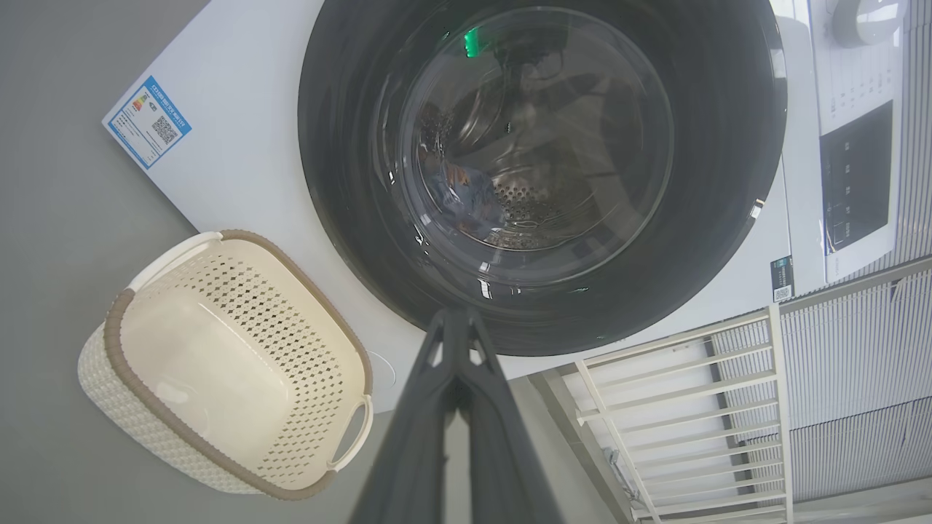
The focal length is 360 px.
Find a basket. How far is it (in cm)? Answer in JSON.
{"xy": [224, 372], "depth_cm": 47.7}
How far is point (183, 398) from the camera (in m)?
0.418
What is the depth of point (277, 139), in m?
0.397
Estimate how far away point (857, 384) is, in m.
1.644
